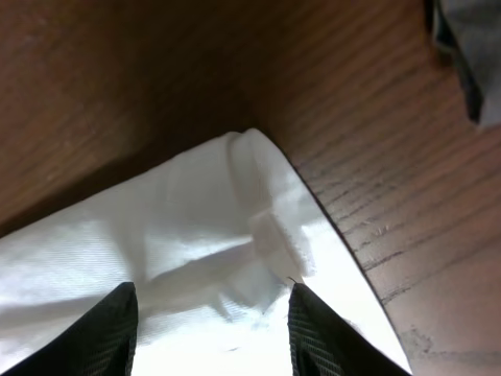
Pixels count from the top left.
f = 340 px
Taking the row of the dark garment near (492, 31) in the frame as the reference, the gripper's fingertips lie below it.
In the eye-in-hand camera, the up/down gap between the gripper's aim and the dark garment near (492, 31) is 7.1 cm up.
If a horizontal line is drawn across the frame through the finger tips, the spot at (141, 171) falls above it.
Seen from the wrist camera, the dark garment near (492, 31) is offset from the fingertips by 6.5 cm to the right.
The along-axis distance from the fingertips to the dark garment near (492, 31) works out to 1.5 cm.
